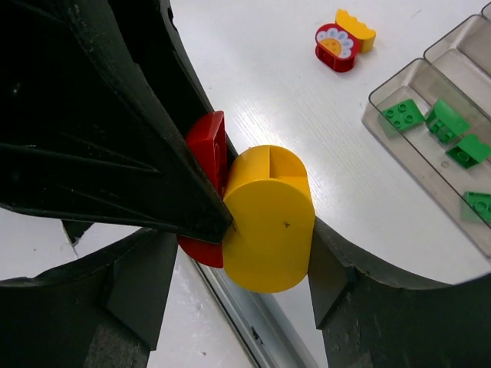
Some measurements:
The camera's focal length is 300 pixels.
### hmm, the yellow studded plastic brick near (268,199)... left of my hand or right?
Right.

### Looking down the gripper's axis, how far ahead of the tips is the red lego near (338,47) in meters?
0.302 metres.

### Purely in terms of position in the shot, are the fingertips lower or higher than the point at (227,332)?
Higher.

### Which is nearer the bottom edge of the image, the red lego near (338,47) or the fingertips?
The fingertips.

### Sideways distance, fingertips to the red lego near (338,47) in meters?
0.116 metres to the right.

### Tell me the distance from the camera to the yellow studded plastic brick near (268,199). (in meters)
0.116 metres.

